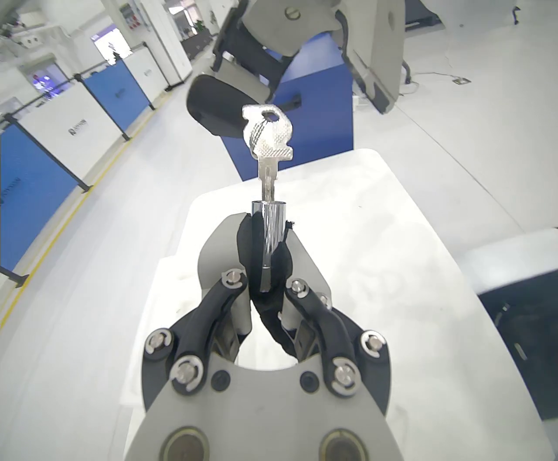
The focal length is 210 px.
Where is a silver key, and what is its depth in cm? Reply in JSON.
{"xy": [266, 138], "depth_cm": 10.6}
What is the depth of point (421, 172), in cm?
127.6
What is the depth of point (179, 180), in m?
2.13
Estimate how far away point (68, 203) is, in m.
2.66
